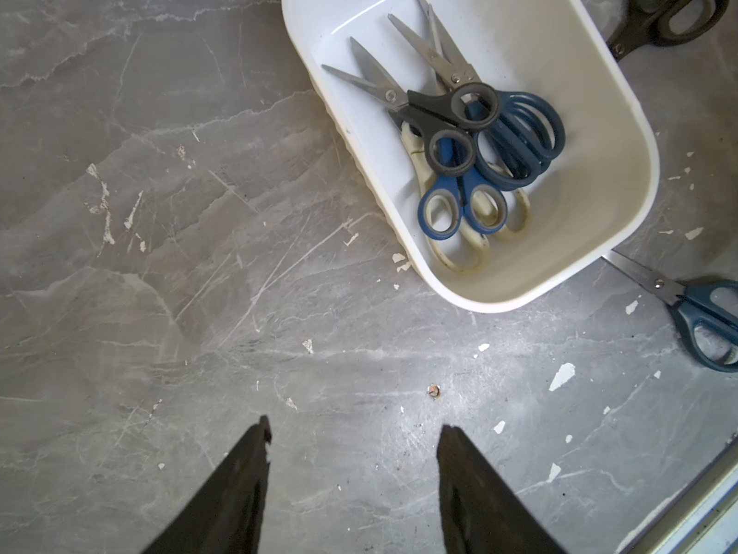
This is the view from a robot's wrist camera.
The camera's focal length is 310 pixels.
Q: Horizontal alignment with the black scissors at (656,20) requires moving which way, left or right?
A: right
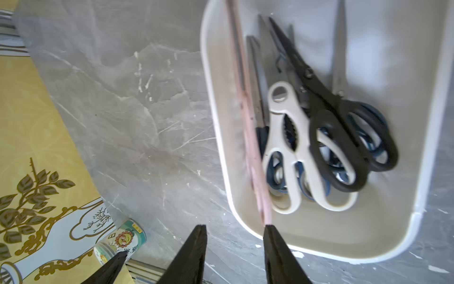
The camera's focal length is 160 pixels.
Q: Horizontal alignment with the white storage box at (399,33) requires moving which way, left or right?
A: right
